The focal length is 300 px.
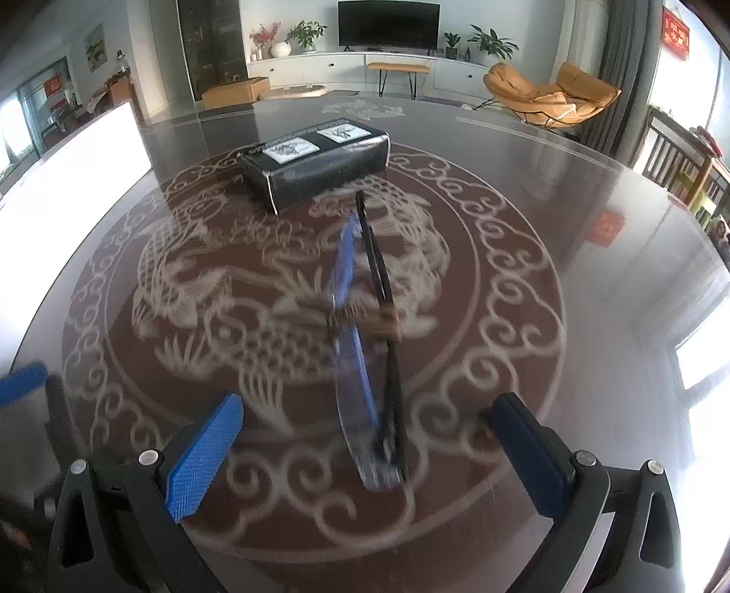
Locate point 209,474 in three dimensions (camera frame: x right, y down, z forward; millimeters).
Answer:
(-52, 59, 75)

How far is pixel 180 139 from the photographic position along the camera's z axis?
14.35 inches

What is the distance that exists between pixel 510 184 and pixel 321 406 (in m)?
0.257

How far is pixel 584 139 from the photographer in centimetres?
176.2

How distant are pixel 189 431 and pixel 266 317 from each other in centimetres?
8.2

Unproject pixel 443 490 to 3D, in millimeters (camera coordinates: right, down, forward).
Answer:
(32, 79, 99)

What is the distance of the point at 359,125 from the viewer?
0.803 feet

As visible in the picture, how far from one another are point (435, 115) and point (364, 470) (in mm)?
440

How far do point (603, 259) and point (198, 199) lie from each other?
36.3 cm

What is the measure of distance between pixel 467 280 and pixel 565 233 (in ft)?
0.401

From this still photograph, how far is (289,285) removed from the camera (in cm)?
16.6

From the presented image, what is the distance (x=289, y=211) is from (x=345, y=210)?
0.138ft

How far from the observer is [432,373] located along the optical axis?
0.133m

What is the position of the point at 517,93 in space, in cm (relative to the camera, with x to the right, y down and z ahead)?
(94.9, -128.9, 134.3)

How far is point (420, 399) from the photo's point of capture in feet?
0.410

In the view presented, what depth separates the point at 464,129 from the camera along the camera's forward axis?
1.105 ft

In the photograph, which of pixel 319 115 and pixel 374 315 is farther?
pixel 319 115

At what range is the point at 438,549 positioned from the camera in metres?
0.083

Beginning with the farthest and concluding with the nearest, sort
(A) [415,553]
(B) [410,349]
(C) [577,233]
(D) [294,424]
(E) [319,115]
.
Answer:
(E) [319,115], (C) [577,233], (B) [410,349], (D) [294,424], (A) [415,553]

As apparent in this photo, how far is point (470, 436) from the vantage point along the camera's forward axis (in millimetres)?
113

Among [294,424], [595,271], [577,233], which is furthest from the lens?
[577,233]

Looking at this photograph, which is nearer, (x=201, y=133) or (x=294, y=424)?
(x=294, y=424)

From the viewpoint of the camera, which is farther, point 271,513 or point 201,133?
point 201,133
